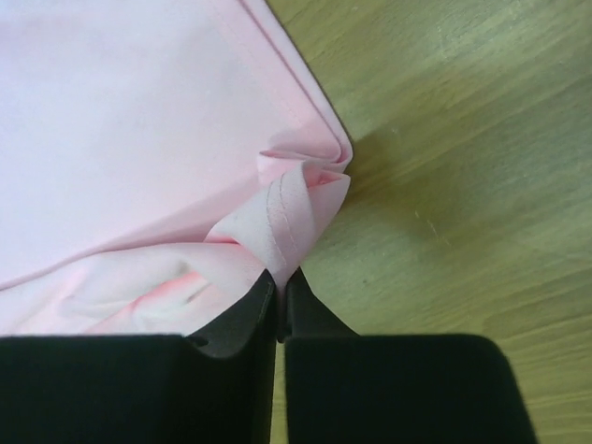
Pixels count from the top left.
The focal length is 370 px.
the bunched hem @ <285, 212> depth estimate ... 15.2 centimetres.
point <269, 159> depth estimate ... 18.5 centimetres.
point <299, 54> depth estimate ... 16.8 centimetres.
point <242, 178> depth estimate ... 20.0 centimetres.
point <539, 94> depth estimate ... 14.0 centimetres.
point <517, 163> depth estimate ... 15.0 centimetres.
